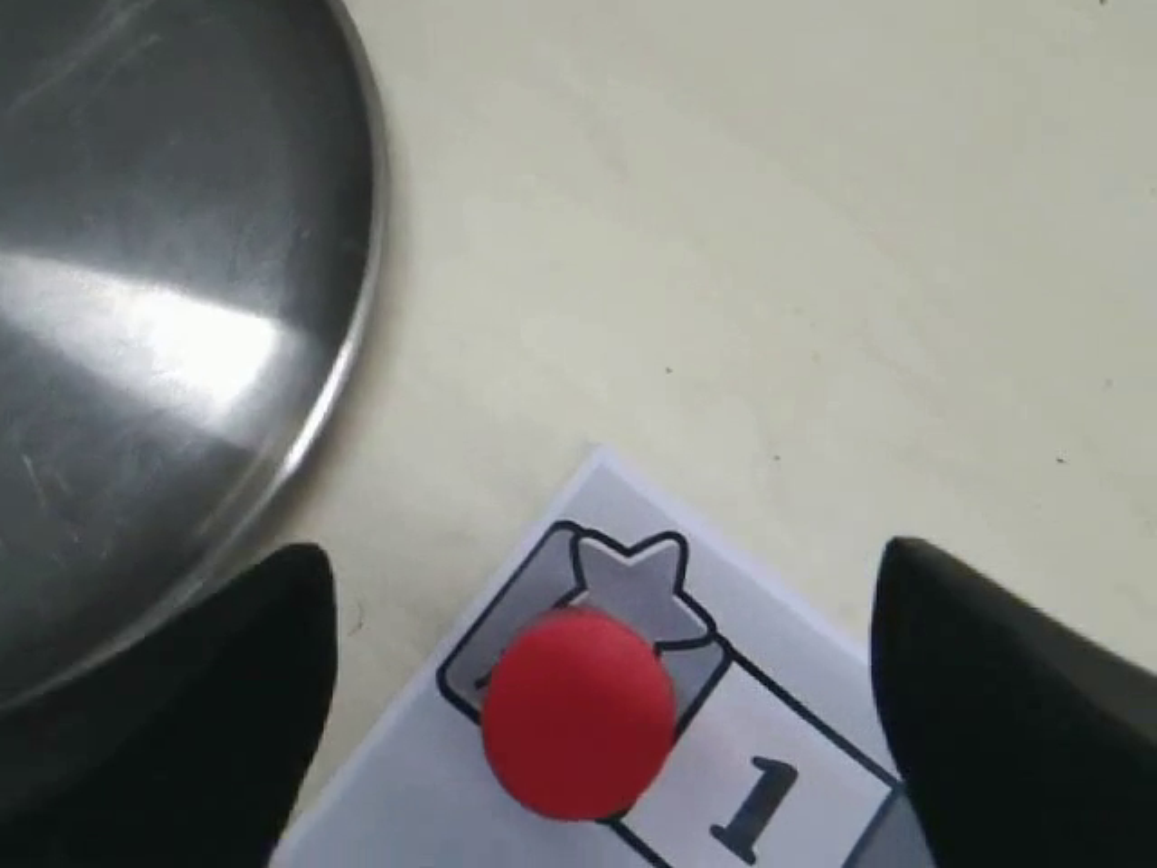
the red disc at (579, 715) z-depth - 153 mm
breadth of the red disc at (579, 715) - 33 mm
